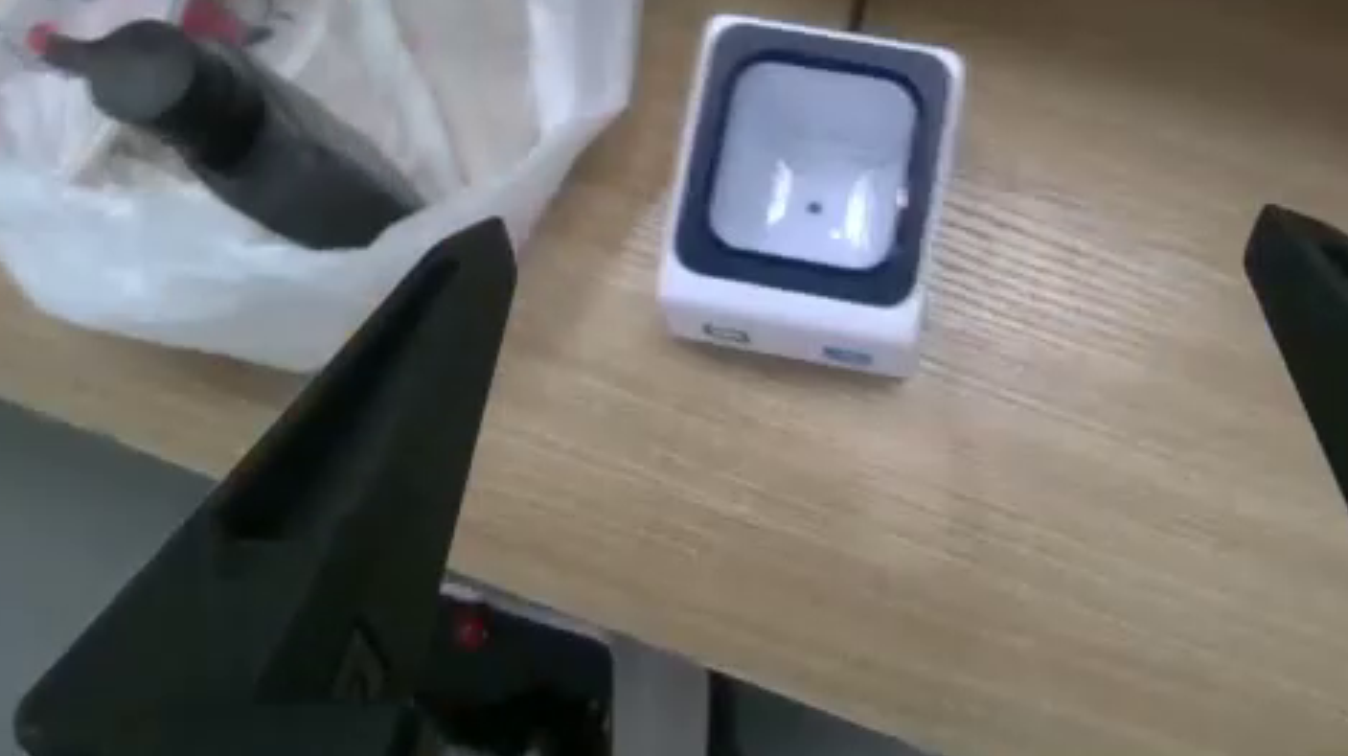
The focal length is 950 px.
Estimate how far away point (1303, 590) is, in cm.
34.5
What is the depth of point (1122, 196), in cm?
37.9
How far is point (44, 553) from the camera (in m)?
1.075
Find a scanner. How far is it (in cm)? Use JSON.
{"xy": [811, 196], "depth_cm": 31.8}
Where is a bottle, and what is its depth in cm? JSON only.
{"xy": [231, 136], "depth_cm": 28.1}
